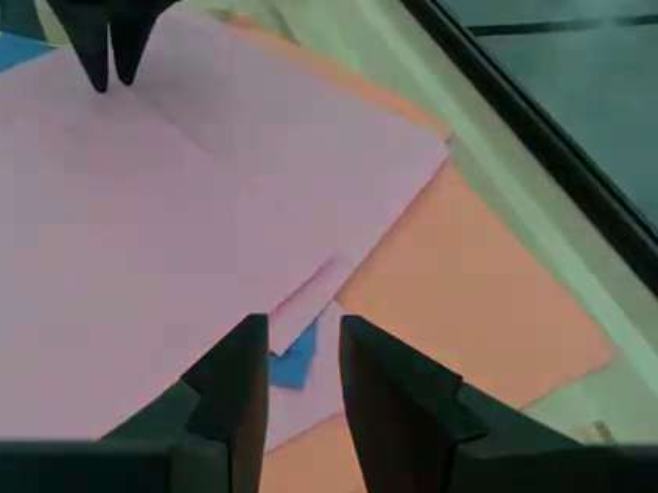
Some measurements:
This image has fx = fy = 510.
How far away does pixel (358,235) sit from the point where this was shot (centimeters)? 34.0 cm.
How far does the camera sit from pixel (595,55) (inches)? About 86.4 in.
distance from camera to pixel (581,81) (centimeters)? I'd say 205.2 cm.
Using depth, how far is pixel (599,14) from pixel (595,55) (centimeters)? Approximately 35.2 cm.
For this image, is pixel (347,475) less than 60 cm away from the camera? Yes
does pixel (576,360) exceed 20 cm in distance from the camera Yes
